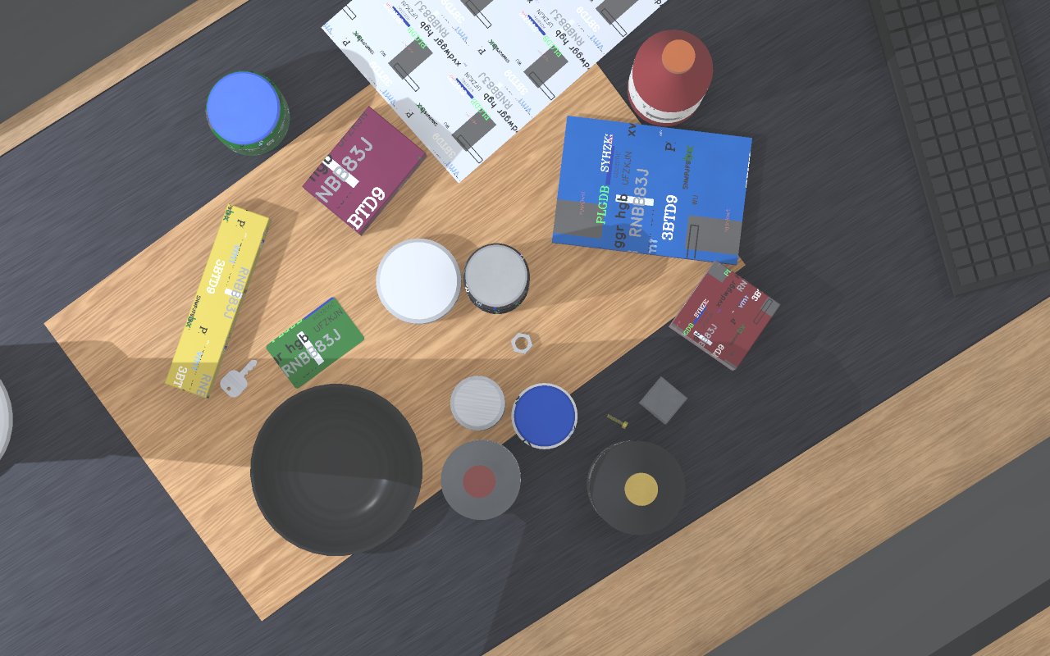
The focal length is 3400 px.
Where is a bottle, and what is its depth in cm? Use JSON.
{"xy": [669, 77], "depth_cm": 318.3}
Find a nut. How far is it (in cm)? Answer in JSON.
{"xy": [522, 350], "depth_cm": 341.0}
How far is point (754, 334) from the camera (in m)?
3.360
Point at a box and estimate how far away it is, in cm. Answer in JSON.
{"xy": [218, 301], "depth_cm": 338.7}
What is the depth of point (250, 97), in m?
3.319
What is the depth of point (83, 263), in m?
3.425
